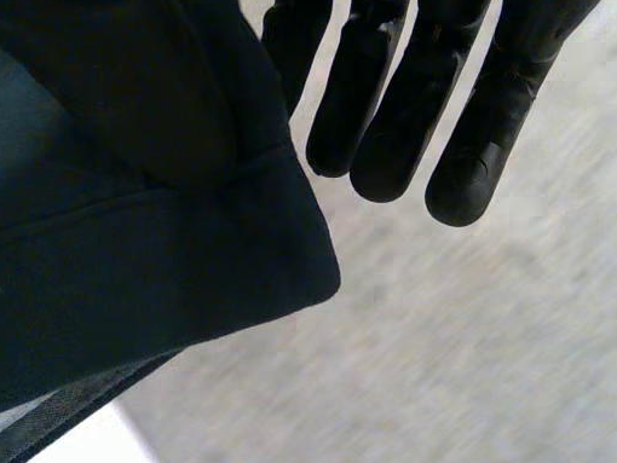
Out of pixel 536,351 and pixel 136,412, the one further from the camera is pixel 136,412.
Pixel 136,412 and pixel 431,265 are 0.48 meters apart.
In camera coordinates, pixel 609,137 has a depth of 0.63 meters.
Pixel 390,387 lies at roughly 0.64 meters from the camera.
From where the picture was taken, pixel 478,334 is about 0.62 meters away.
